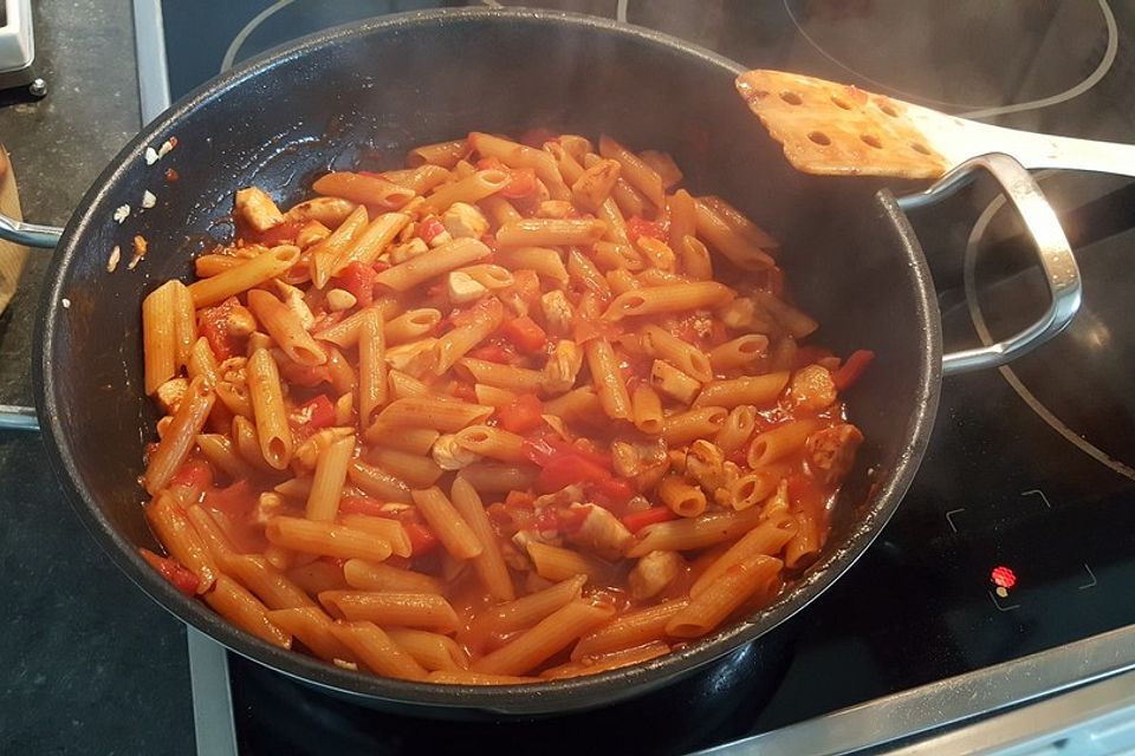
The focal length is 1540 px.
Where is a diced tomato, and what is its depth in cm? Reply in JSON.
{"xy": [569, 473], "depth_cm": 54.9}
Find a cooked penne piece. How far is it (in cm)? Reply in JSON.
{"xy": [544, 638], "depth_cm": 50.2}
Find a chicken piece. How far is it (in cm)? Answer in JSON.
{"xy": [322, 212], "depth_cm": 61.6}
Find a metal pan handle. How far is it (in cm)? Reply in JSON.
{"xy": [1045, 252], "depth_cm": 49.4}
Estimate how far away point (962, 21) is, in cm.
69.1
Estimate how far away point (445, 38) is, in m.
0.606
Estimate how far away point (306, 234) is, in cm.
60.8
